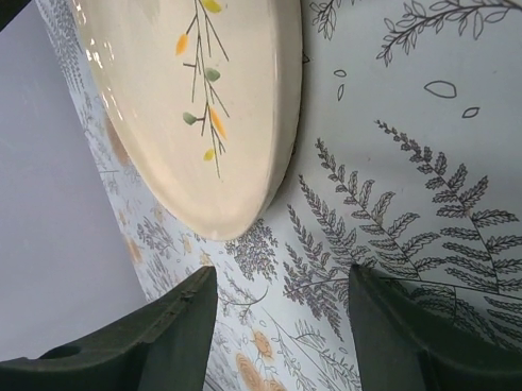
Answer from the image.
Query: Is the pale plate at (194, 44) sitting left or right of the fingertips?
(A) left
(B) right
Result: (A) left
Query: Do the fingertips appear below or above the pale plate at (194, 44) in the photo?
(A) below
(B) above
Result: (A) below
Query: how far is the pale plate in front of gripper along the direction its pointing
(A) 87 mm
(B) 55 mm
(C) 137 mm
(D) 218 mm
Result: (A) 87 mm
